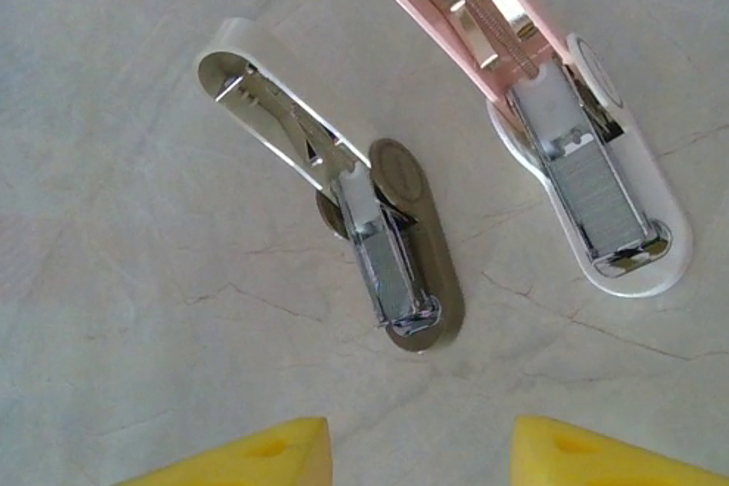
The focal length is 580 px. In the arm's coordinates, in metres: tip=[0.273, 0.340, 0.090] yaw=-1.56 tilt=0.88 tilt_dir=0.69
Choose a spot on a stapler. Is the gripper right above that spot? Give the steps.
Stapler: pixel (539, 109)
Where the gripper would land: (592, 400)
Offset right in the image ~ 0.000 m
Offset up in the image ~ 0.073 m
Image right, in the arm's axes = (cos(yaw), sin(yaw)) = (cos(-1.56), sin(-1.56)) = (0.011, -1.000)
Image up, in the arm's axes = (-sin(yaw), cos(yaw)) = (1.000, 0.011)
Move = offset right * image right + offset up * image up = 0.000 * (0.011, -1.000) + 0.073 * (1.000, 0.011) = (0.073, 0.001) m
New position = tip + move = (0.273, 0.340) + (0.073, 0.001) = (0.346, 0.341) m
Length of the move = sqrt(0.073**2 + 0.001**2) = 0.073 m
Lined up (within 0.02 m)? 0.073 >= 0.02, so no
